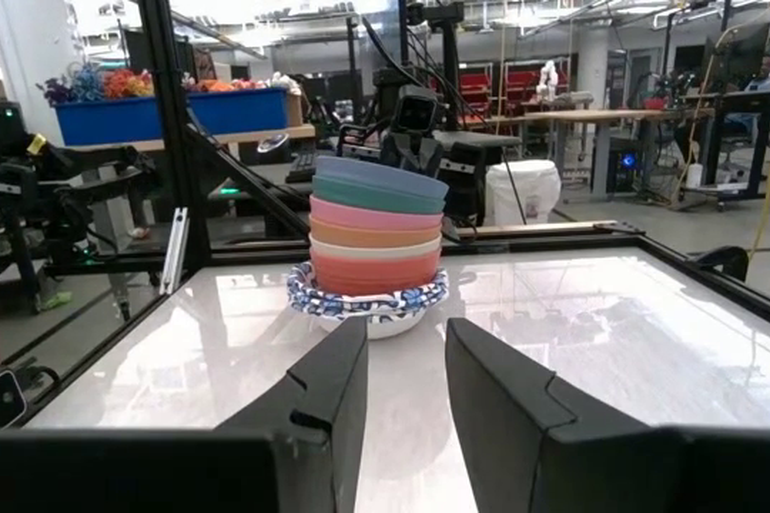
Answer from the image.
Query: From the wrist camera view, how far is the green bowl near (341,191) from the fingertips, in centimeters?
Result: 38.7
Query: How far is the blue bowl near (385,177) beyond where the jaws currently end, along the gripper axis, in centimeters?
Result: 38.6
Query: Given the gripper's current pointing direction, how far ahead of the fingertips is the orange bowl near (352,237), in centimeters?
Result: 37.7
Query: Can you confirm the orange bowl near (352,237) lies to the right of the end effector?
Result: no
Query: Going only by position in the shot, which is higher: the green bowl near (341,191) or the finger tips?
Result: the green bowl near (341,191)
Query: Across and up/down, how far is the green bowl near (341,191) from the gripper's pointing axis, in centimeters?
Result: left 3.1, down 4.7
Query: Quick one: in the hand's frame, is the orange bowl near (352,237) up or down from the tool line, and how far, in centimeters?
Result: down 9.6
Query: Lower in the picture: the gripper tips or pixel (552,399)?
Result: pixel (552,399)
